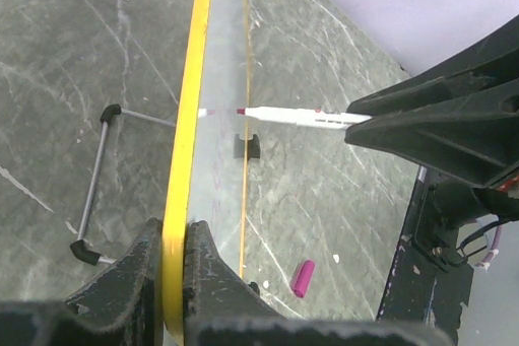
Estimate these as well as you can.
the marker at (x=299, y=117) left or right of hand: Right.
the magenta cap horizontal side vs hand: Right.
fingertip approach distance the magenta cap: 13.2 cm.
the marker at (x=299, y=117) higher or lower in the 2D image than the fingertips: Higher.
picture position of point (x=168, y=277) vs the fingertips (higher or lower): Lower.
